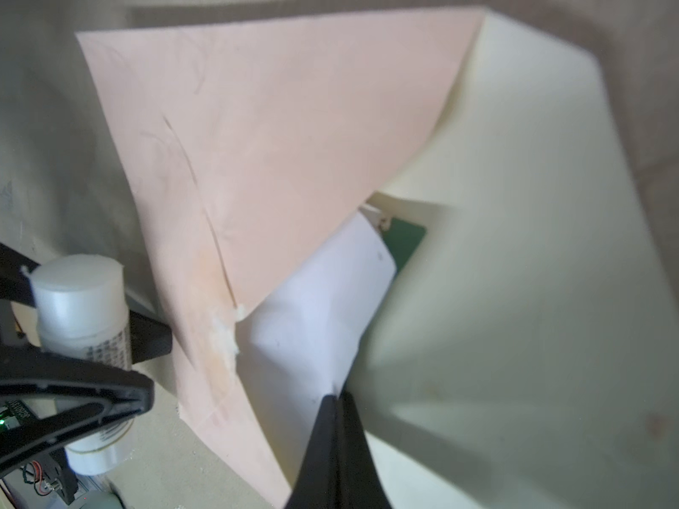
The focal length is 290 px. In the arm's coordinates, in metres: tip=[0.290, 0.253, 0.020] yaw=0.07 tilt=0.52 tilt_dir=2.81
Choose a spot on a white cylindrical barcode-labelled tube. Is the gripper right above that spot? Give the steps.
White cylindrical barcode-labelled tube: at (77, 285)
Spot straight below the gripper: (336, 410)
Error right in the picture ≈ -0.077 m
Error up in the picture ≈ 0.039 m
Picture right, in the arm's axes = (cos(yaw), sin(yaw)) = (cos(0.07), sin(0.07)) = (0.998, 0.070)
Picture up, in the arm's axes = (-sin(yaw), cos(yaw)) = (-0.070, 0.998)
Move = error right × picture right + error up × picture up = -0.077 × (0.998, 0.070) + 0.039 × (-0.070, 0.998) = (-0.080, 0.034) m
Target = tip + move = (0.290, 0.253) + (-0.080, 0.034) = (0.210, 0.287) m
Length of the move = √((-0.080)² + 0.034²) = 0.087 m
Lined up (within 0.02 m)? 0.087 ≥ 0.02, so no
